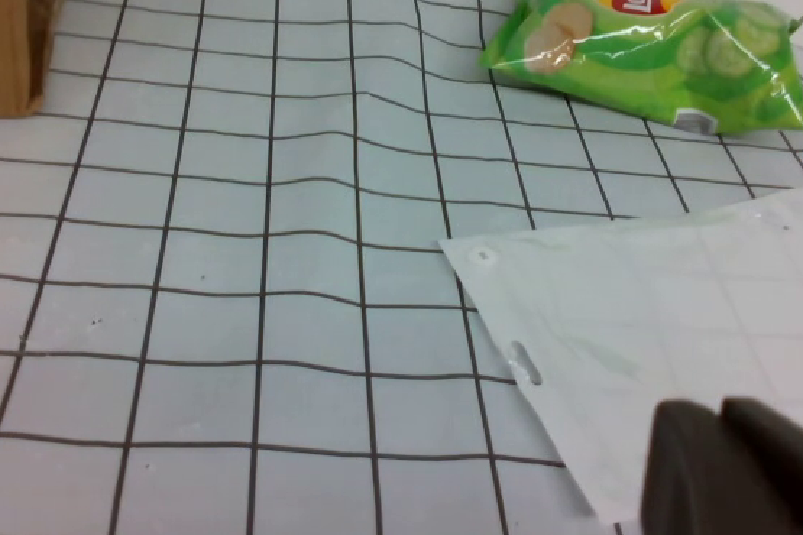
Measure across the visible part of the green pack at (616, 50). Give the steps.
Actual size: about 18.9 cm
Endpoints: (497, 33), (799, 78)
Size in pixels = sqrt((799 - 497)^2 + (78 - 33)^2) = 305 px
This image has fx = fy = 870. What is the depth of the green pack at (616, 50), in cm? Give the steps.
Depth = focal length * actual size / size in pixels = 870 * 18.9 / 305 = 53.9 cm
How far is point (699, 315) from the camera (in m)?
0.454
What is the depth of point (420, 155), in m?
0.505
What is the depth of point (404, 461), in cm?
35.9
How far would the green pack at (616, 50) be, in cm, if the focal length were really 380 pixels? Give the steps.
Depth = focal length * actual size / size in pixels = 380 * 18.9 / 305 = 23.5 cm
